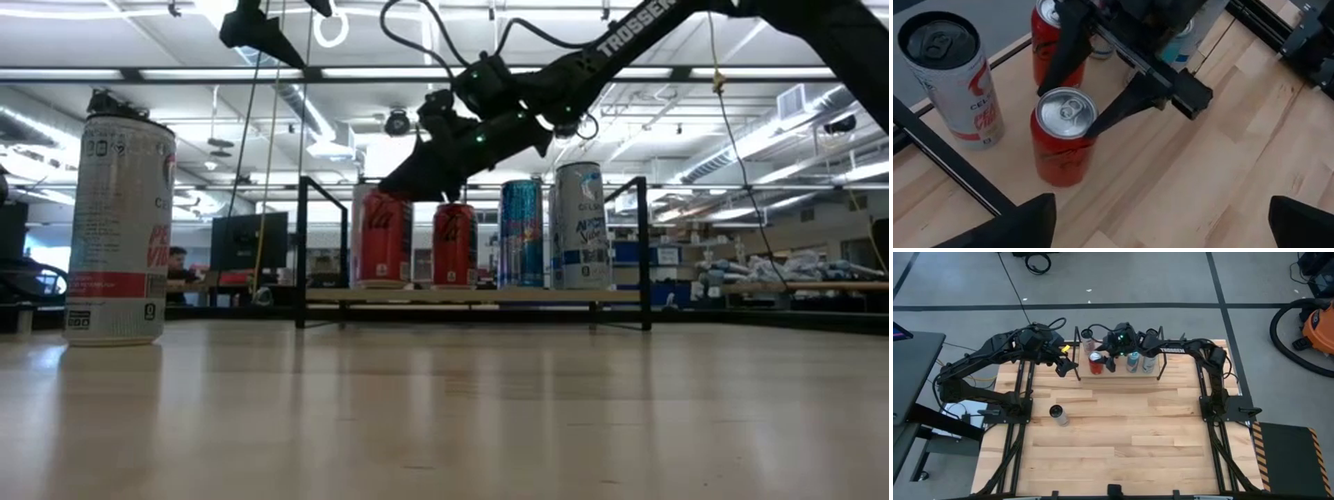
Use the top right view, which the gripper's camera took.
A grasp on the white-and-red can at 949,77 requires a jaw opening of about 2 inches.
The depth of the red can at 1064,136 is 10 inches.
